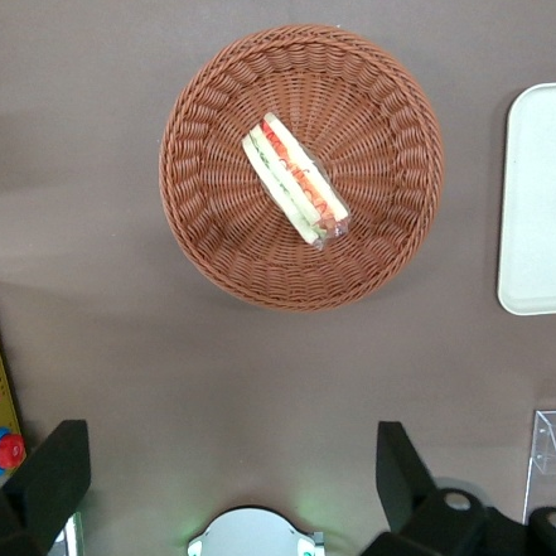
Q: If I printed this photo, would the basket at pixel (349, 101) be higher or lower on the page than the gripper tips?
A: The basket at pixel (349, 101) is higher in the photo.
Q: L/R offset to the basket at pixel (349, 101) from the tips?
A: 9.5 cm to the right, roughly.
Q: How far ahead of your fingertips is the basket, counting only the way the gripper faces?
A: Something like 38.6 cm.
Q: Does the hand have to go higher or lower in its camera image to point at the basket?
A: Up, in the camera frame.
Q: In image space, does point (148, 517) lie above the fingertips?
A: No.
